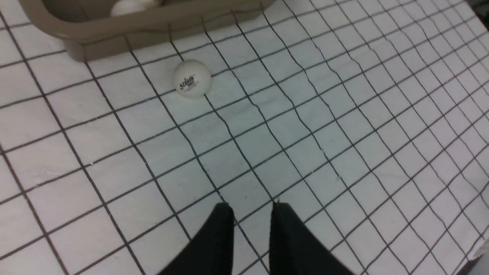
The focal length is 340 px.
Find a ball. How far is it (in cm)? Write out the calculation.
Location: (191, 78)
Edge pixels: (172, 79), (211, 79)
Apparent span = 211 − 172 = 39 px
Real span ≈ 4.0 cm
Distance from the camera = focal length × real span / apparent span = 340 × 4.0 / 39 = 34.9 cm
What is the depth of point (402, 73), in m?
0.53
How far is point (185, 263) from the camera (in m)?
0.08
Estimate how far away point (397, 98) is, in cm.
50.0
